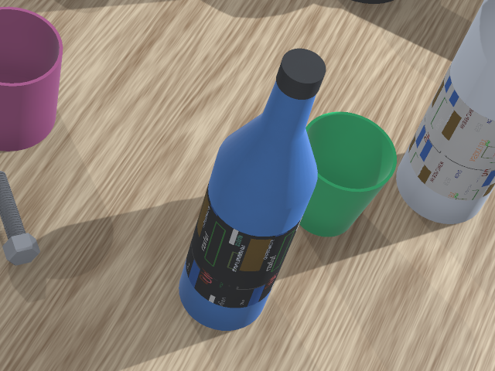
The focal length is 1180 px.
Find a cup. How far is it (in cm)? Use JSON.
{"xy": [346, 165], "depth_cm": 107.5}
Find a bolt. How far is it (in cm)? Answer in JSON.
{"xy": [13, 226], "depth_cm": 98.9}
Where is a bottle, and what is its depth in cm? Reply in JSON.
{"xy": [254, 202], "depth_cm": 84.1}
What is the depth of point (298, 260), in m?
1.048
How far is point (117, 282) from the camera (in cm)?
100.0
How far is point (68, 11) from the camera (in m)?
1.162
